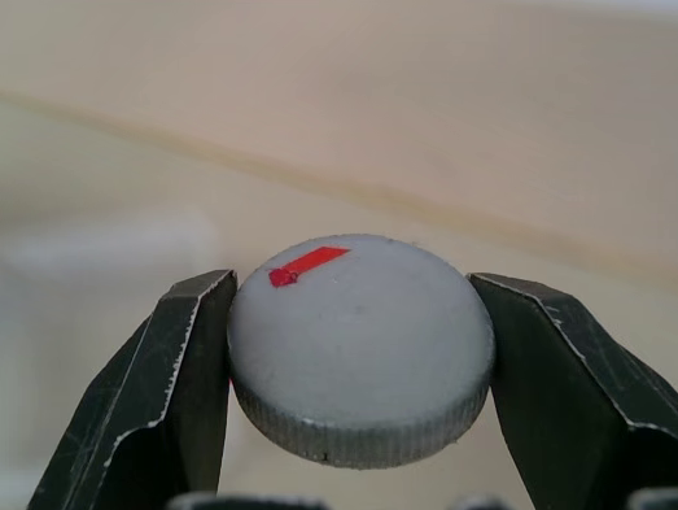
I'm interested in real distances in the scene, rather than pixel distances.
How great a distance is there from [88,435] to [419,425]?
0.04 metres

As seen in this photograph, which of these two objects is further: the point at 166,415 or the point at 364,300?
the point at 364,300

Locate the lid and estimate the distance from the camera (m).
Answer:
(357, 344), 0.085 m

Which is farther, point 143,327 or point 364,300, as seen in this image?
point 364,300

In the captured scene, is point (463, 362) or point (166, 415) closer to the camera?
point (166, 415)

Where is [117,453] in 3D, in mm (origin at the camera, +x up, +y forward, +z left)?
(-23, 58, 25)

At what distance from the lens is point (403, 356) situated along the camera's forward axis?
0.08m

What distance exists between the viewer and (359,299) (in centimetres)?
9.3

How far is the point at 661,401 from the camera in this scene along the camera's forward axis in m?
0.06

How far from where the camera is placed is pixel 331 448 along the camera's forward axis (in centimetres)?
7.5

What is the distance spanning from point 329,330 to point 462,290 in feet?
0.09

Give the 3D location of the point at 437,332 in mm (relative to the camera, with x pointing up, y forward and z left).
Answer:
(-13, 87, -16)

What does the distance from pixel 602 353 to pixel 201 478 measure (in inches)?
2.20

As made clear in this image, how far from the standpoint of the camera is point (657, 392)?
0.07 metres

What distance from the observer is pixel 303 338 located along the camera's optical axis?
86 millimetres

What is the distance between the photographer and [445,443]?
7.8 cm

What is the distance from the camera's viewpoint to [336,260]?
0.10 metres

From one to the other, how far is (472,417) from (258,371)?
34 mm
